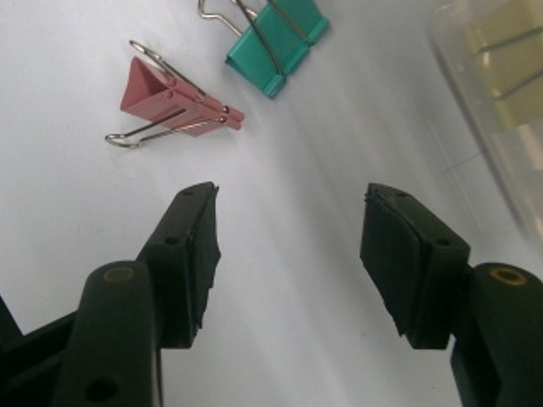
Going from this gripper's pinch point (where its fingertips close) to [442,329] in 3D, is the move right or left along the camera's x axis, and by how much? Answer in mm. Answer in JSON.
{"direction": "right", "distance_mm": 31}

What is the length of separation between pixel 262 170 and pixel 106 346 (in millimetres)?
123

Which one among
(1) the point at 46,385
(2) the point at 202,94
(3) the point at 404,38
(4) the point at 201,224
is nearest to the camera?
(1) the point at 46,385

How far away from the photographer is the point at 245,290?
0.173 meters

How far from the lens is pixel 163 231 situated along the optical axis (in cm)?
8.0

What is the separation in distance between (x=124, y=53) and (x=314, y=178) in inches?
4.11

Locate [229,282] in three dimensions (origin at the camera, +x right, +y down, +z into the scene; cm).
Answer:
(-2.0, 3.7, 17.3)

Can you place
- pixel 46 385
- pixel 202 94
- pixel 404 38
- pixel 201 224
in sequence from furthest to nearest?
pixel 404 38
pixel 202 94
pixel 201 224
pixel 46 385

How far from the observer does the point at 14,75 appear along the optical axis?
16.8cm

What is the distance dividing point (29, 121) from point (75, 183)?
36 mm

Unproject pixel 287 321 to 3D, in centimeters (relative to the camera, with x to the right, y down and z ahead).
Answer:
(0.8, 5.6, 17.4)

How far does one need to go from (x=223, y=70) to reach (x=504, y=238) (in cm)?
14.9

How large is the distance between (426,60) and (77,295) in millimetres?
196

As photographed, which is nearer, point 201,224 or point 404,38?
point 201,224

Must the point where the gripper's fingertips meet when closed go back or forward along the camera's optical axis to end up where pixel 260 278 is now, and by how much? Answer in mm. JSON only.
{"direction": "forward", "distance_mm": 60}

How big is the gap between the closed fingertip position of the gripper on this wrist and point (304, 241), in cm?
6.1

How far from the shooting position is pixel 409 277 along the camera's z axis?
8.3 centimetres

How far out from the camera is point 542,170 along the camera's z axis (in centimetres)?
16.7

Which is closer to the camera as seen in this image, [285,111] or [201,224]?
[201,224]

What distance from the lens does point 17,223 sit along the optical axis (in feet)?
0.565

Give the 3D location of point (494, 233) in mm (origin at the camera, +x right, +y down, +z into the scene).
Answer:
(102, 13, 170)

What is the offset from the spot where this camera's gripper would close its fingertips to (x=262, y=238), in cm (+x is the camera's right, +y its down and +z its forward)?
(-1.0, 1.0, 5.9)

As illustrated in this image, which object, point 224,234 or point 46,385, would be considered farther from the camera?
point 224,234

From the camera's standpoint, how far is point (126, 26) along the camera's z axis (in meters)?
0.166

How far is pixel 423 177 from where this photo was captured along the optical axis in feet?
0.554

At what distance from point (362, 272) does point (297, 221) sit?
0.038 metres

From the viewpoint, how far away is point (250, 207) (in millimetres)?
171
